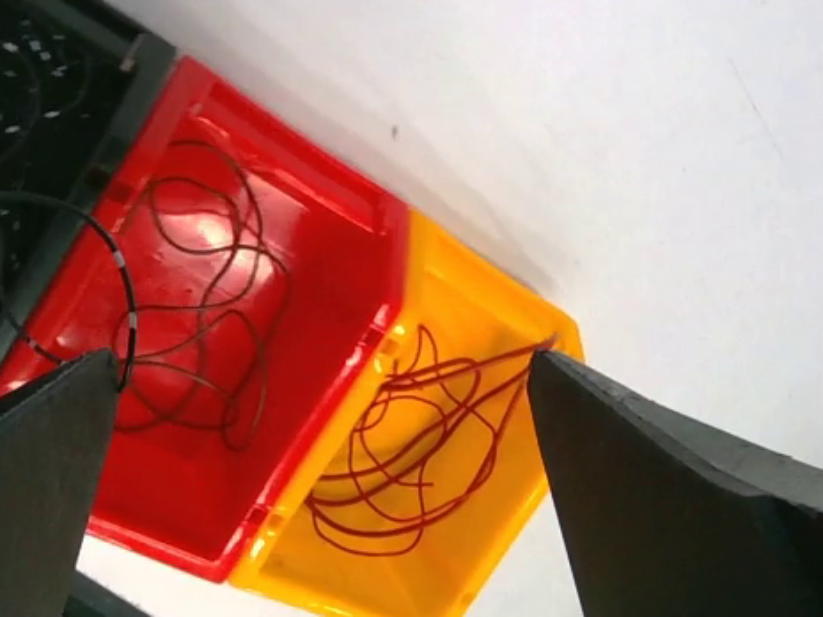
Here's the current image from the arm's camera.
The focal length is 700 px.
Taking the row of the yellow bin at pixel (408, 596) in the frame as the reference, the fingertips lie above it.
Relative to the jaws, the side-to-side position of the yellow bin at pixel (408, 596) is 4.0 centimetres to the right.
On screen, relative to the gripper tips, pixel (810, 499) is lower.
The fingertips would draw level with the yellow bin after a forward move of 1.5 centimetres.
